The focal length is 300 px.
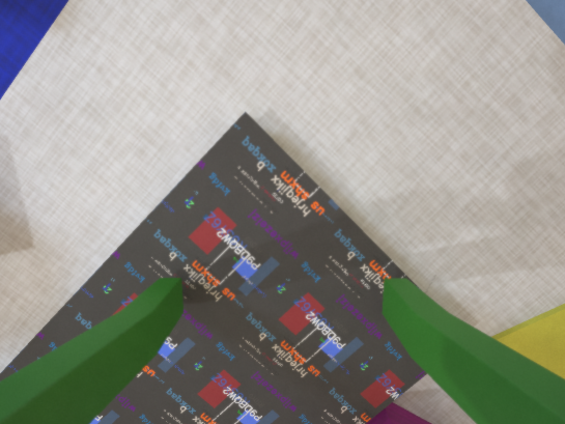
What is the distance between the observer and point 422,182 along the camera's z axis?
0.456 ft

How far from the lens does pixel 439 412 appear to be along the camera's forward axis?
0.163m

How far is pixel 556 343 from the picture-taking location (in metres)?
0.154

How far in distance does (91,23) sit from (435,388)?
0.776ft

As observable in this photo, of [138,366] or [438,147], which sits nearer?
[138,366]

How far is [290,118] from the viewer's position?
131 millimetres

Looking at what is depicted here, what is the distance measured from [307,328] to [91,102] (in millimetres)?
139

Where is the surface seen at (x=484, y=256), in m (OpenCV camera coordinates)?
(0.096, 0.021, 0.147)

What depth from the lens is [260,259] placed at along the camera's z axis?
132 mm

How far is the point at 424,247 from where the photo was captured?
14.5 centimetres

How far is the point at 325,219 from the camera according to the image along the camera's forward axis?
0.423ft

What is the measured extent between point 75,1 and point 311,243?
14.1 centimetres

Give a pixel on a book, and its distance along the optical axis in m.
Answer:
(249,318), 0.137 m

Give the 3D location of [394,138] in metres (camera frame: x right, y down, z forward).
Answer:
(0.050, -0.033, 0.135)

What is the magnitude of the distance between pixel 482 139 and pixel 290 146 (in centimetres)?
8.5

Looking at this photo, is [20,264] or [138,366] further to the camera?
[20,264]

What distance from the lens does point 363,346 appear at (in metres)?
0.141
